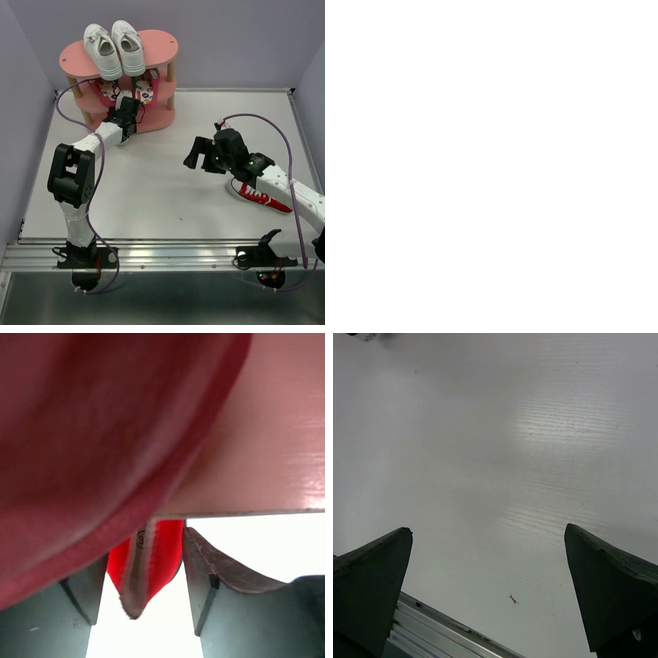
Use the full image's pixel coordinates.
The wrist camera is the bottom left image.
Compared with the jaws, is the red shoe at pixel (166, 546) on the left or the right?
Right.
